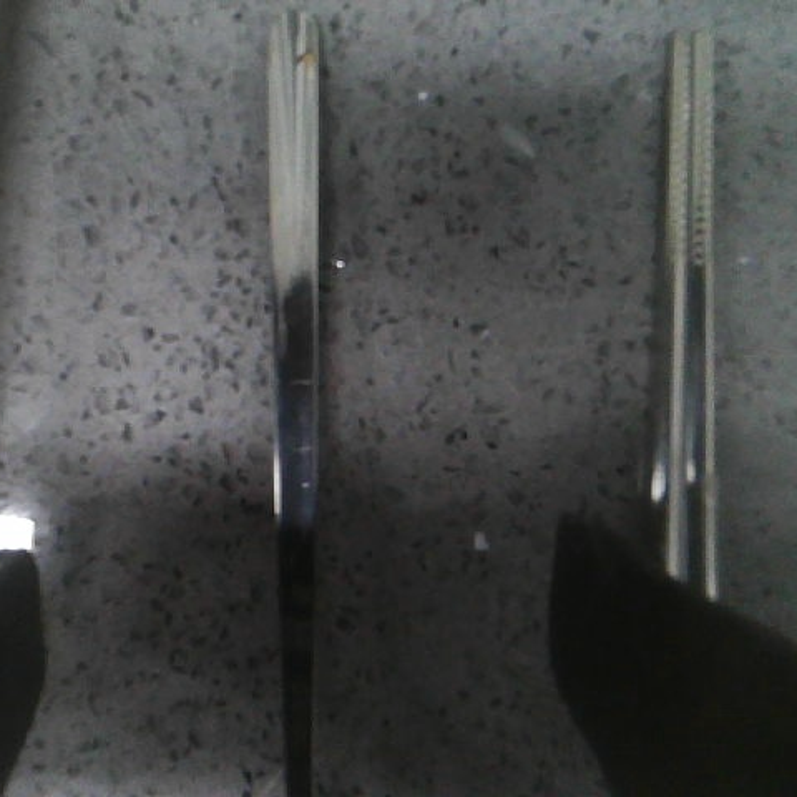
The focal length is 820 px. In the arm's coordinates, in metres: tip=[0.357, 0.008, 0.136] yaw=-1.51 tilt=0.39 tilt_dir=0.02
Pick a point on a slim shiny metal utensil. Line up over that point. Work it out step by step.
Slim shiny metal utensil: at (294, 34)
Spot straight below the gripper: (305, 576)
Gap right in the picture ≈ 0.001 m
Gap up in the picture ≈ 0.091 m
Picture right, in the arm's axes = (cos(yaw), sin(yaw)) = (cos(-1.51), sin(-1.51)) = (0.061, -0.998)
Picture up, in the arm's axes = (-sin(yaw), cos(yaw)) = (0.998, 0.061)
Move = gap right × picture right + gap up × picture up = 0.001 × (0.061, -0.998) + 0.091 × (0.998, 0.061) = (0.091, 0.005) m
Target = tip + move = (0.357, 0.008) + (0.091, 0.005) = (0.448, 0.013) m
Distance to move = √(0.091² + 0.005²) = 0.091 m
Lined up already (within 0.02 m)? 0.091 ≥ 0.02, so no
